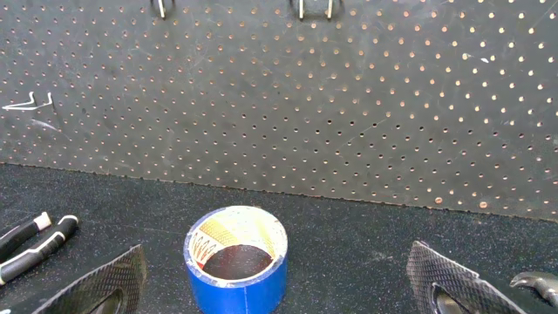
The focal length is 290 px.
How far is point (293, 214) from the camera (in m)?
0.34
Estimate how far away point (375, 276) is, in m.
0.27
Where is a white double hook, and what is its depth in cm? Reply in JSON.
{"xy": [20, 105], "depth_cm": 40.4}
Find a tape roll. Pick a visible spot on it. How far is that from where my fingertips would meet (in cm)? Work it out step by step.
Where the fingertips would meet: at (278, 247), depth ≈ 9.9 cm
Tape roll: at (235, 243), depth ≈ 29.0 cm
Forward = object depth - fingertip depth = 29.0 - 9.9 = 19.1 cm
Right of the fingertips ≈ -4.3 cm
Down from the fingertips ≈ 5.5 cm
Straight-line distance = √(forward² + right² + down²) = √(19.1² + (-4.3)² + 5.5²) = 20.3 cm
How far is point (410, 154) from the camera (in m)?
0.33
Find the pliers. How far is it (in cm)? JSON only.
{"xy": [14, 266], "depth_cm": 26.4}
